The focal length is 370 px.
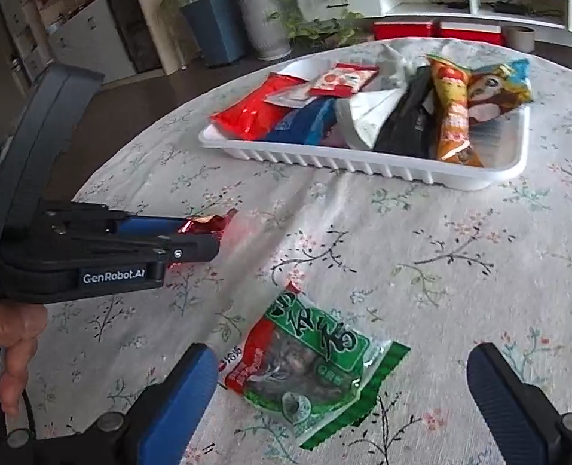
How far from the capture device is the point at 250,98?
0.332 metres

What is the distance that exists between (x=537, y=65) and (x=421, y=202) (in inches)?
13.09

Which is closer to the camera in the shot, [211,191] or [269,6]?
[211,191]

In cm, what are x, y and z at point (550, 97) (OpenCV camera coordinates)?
(27.1, -14.9, 29.3)

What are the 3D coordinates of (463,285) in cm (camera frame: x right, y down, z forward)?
(9.4, 2.8, 17.8)

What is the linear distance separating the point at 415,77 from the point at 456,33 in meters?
1.830

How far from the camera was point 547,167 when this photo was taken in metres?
0.223

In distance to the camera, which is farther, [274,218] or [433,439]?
[274,218]

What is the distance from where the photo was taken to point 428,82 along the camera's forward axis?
269mm

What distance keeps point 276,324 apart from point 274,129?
0.194 m

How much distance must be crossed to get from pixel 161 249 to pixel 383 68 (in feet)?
0.854

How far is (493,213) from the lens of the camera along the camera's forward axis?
0.678 ft

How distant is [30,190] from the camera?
5.22 inches

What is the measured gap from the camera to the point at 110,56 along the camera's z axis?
120.47 inches

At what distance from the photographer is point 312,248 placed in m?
0.228

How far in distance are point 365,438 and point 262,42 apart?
2388mm

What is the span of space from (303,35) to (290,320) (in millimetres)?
2214

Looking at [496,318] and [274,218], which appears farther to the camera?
[274,218]

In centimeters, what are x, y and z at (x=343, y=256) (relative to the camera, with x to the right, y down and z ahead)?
(3.4, 1.4, 21.7)

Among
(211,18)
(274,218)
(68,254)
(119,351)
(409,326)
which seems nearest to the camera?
(68,254)

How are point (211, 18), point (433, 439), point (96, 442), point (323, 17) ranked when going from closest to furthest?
point (96, 442), point (433, 439), point (323, 17), point (211, 18)

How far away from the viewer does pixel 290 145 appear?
0.269 meters

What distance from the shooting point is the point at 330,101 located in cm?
30.1
